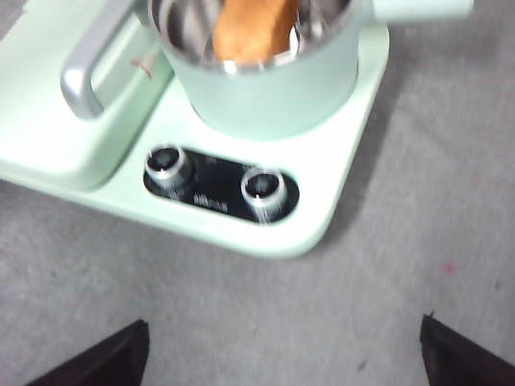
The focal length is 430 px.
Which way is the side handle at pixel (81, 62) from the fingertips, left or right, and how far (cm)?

Probably 15.5 cm to the left.

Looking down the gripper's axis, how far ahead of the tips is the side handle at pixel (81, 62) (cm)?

Roughly 25.0 cm.

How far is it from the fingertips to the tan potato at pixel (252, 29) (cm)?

The fingertips are 25.3 cm from the tan potato at pixel (252, 29).

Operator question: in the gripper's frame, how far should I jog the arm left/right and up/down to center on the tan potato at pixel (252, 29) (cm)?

In the gripper's frame, pointing the fingers straight at the tan potato at pixel (252, 29) calls for a shift of 2.3 cm to the left and 9.3 cm up.

